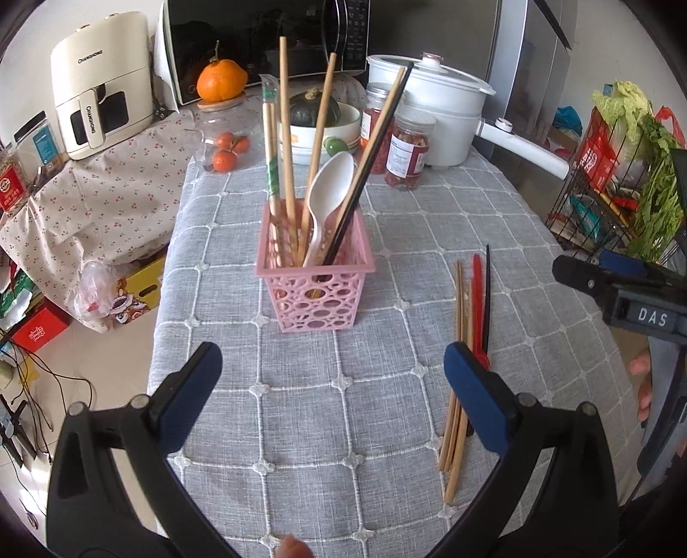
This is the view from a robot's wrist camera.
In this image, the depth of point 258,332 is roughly 23.8cm.
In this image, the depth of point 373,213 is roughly 34.5cm.
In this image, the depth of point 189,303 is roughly 25.0cm.
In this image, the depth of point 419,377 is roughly 21.3cm.
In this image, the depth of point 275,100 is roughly 16.4cm.
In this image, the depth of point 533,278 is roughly 28.5cm.
